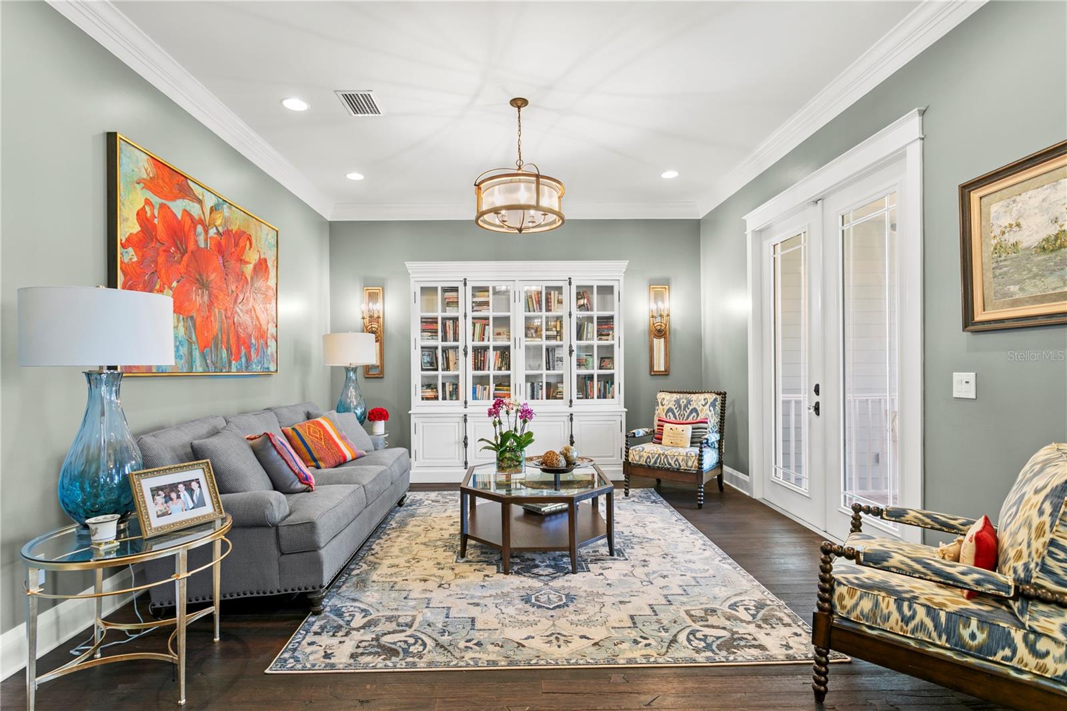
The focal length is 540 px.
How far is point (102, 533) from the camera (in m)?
1.917
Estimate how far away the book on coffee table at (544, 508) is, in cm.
376.8
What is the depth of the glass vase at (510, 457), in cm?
370.5
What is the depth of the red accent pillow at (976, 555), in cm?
182.4
